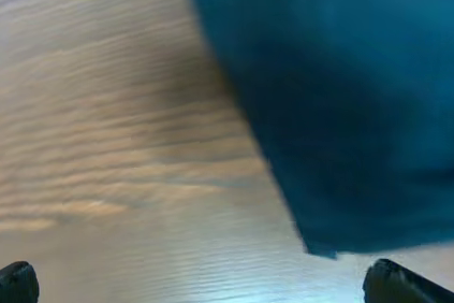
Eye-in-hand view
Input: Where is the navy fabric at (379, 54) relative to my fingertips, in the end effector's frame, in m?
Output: right 0.128, up 0.029, forward 0.186
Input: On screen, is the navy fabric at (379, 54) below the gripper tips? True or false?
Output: false
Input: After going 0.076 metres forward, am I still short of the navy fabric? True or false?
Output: true
